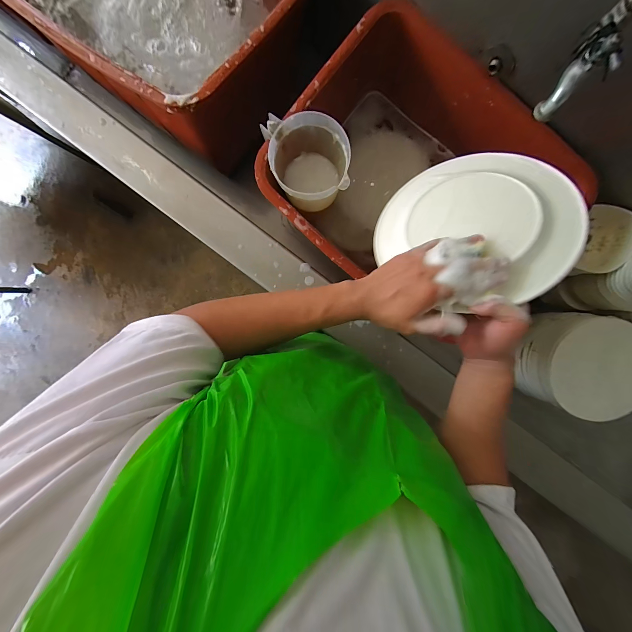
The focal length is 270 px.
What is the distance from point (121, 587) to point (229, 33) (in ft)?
2.500

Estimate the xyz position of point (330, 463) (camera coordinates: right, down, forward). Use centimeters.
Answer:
(1.1, 10.7, 19.8)

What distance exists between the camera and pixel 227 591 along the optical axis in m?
0.127

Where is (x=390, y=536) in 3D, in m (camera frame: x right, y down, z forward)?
(0.049, 0.144, 0.179)

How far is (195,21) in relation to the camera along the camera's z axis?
1.688 ft

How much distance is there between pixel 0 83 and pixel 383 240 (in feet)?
3.086

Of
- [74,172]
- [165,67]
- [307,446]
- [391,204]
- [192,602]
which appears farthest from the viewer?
[74,172]

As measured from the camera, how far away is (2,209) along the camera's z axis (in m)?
1.355

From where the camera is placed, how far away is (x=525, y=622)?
16.7cm

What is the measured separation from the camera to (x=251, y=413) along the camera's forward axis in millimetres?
205

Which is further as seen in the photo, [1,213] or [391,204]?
[1,213]

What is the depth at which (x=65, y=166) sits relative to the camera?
1.329 meters

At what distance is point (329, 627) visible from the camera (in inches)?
5.18

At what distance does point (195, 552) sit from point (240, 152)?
805mm

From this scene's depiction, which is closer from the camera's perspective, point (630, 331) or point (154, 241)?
point (630, 331)

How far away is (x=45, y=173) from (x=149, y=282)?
2.376 feet

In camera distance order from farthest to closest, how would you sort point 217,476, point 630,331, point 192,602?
point 630,331, point 217,476, point 192,602

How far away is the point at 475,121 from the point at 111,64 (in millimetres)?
681

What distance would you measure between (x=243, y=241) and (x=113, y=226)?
3.768 ft

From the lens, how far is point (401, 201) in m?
0.413

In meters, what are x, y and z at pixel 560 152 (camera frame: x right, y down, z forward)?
(0.441, -0.296, 0.494)

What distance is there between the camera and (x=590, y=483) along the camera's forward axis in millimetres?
637

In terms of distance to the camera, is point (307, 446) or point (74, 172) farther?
point (74, 172)
